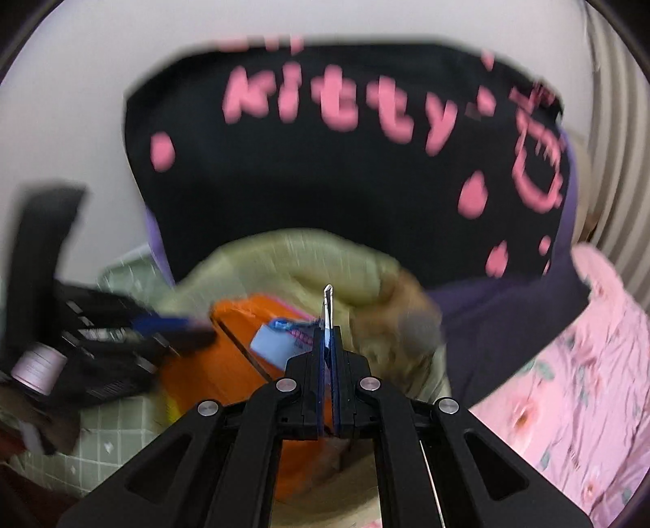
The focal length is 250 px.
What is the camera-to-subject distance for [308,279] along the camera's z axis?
211 mm

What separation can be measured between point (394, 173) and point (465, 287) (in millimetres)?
287

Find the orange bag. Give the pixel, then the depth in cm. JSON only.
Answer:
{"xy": [228, 366], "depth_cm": 15.5}

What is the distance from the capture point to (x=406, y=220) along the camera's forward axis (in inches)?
11.42

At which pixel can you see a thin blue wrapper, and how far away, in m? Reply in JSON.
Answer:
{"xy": [276, 341], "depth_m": 0.157}

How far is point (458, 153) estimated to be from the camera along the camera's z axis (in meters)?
0.272

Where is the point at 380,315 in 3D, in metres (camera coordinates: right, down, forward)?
(0.037, 0.028, 0.164)

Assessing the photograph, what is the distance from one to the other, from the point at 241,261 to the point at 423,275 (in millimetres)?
267

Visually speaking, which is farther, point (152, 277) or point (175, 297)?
point (152, 277)

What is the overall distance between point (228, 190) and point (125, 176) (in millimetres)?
221

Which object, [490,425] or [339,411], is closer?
[339,411]

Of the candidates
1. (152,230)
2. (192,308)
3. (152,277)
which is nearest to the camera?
(192,308)

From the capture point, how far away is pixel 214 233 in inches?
9.79

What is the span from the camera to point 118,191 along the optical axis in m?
0.279

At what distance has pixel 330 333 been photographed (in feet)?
0.381

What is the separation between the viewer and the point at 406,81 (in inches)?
9.35

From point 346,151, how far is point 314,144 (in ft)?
0.113

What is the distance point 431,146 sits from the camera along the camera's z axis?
257 millimetres

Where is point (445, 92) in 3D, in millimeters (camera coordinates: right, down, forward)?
(170, -254, 253)
